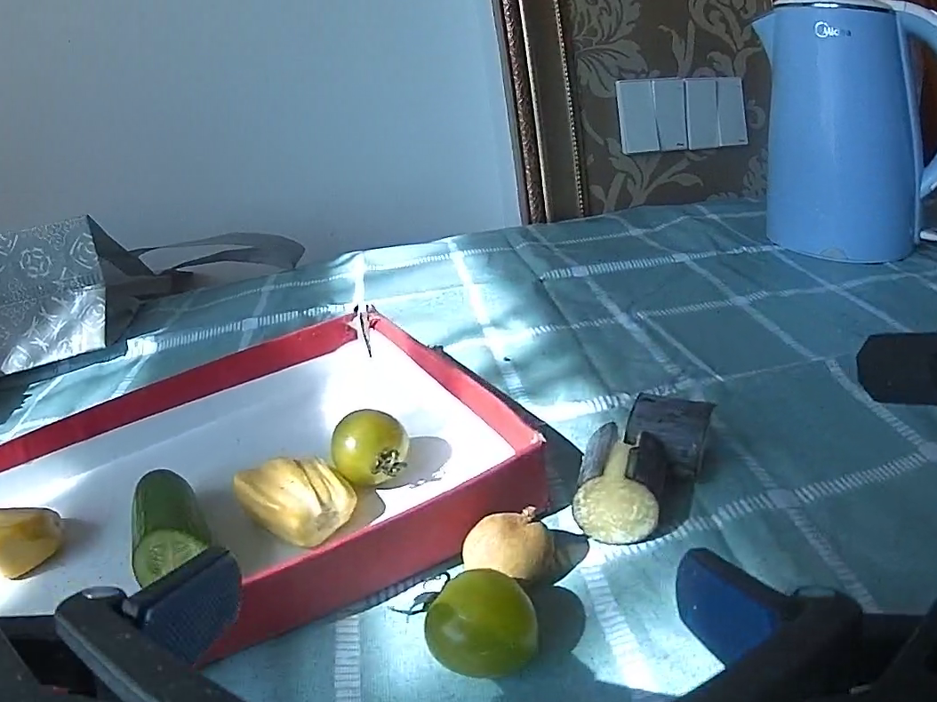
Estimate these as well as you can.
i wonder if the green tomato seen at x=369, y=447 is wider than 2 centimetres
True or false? true
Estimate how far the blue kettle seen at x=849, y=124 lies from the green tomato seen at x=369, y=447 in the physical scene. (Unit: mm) 473 millimetres
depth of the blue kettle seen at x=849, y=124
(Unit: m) 0.453 metres
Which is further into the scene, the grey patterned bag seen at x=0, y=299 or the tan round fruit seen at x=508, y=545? the grey patterned bag
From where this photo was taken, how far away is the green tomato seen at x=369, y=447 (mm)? 282 millimetres
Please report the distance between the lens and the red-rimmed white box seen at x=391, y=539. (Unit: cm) 22.8 centimetres
